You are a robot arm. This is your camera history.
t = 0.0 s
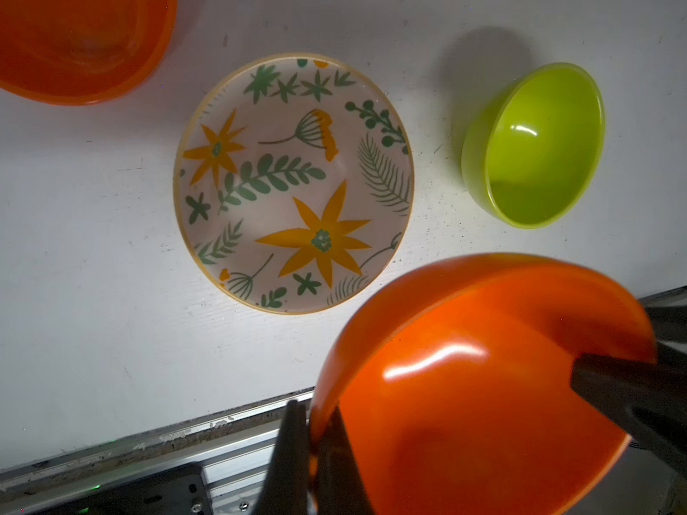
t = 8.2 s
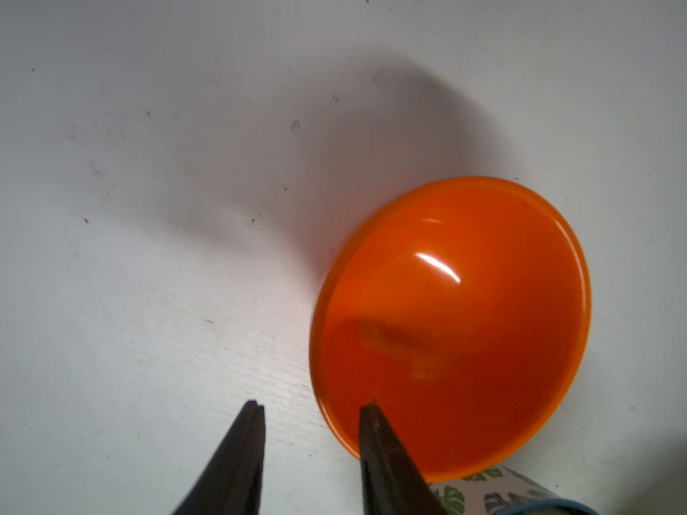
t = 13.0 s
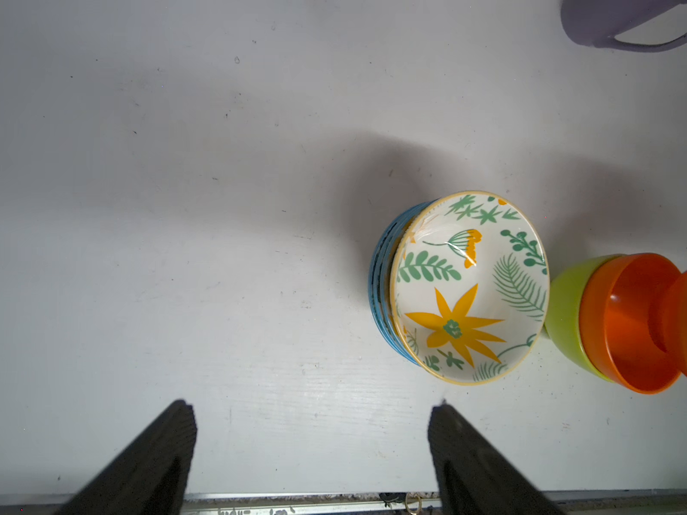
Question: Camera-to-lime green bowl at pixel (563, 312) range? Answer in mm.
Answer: 297 millimeters.

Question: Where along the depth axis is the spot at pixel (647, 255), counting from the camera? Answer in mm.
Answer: 272 millimeters.

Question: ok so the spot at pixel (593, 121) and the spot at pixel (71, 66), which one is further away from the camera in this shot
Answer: The spot at pixel (593, 121).

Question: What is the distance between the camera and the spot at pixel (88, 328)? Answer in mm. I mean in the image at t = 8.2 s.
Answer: 126 millimeters.

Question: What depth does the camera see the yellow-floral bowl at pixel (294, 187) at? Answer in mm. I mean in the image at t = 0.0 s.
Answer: 184 millimeters.

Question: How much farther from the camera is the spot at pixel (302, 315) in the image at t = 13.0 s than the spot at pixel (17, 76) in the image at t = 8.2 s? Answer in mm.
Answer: 156 millimeters.

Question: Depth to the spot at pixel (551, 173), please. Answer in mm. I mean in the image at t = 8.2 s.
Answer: 174 millimeters.

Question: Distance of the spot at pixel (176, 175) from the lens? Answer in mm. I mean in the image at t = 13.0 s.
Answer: 225 millimeters.

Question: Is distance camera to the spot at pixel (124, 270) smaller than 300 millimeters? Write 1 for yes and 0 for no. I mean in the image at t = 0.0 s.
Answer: 1

